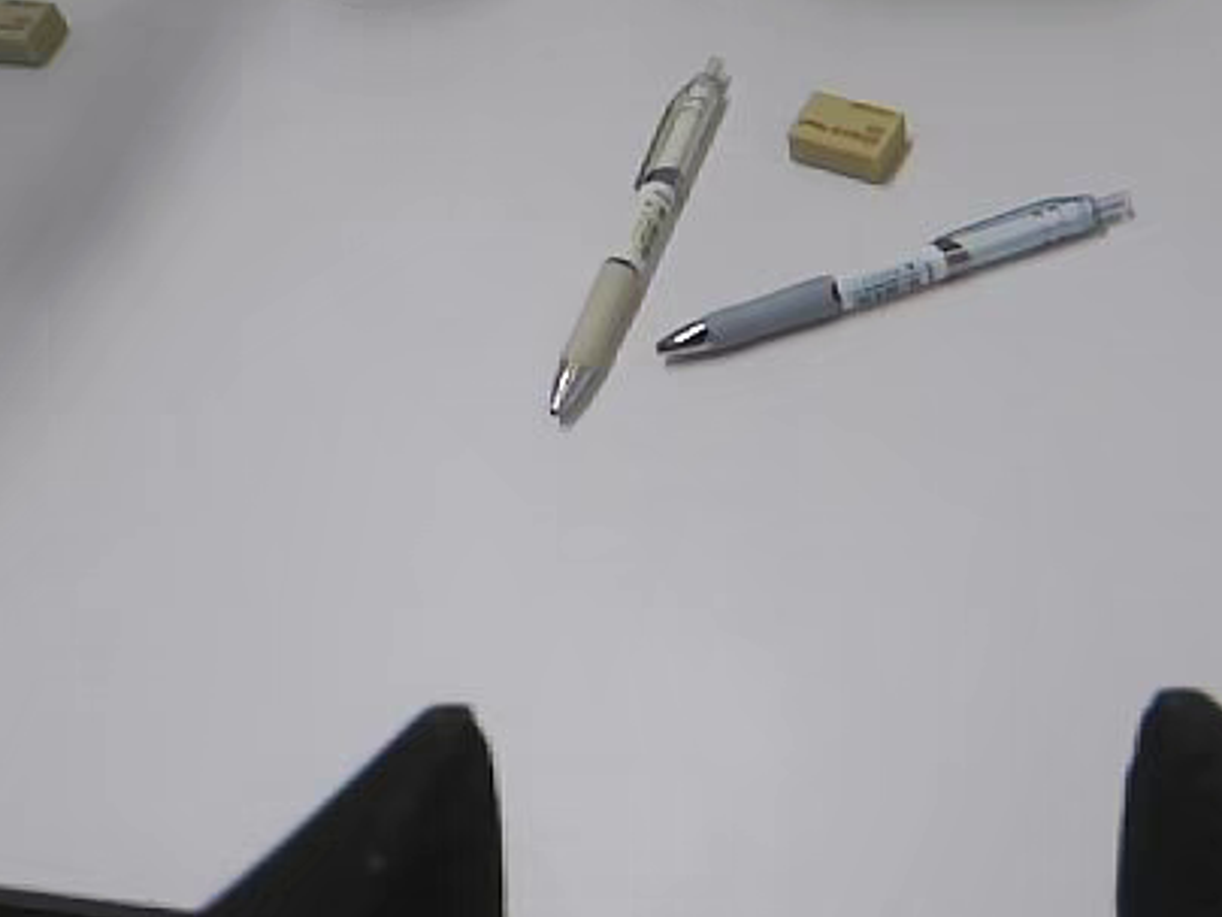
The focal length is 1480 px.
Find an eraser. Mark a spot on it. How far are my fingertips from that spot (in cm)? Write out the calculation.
Where the fingertips would meet: at (813, 813), depth ≈ 12.1 cm
Eraser: at (845, 131), depth ≈ 45.0 cm
Ahead = object depth − fingertip depth = 45.0 − 12.1 = 32.9 cm
Right of the fingertips ≈ 0.6 cm
Down from the fingertips ≈ -13.8 cm
Straight-line distance = √(ahead² + right² + down²) = √(32.9² + 0.6² + (-13.8)²) = 35.7 cm
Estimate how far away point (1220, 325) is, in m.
0.41
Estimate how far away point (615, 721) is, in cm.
36.1
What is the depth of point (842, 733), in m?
0.35
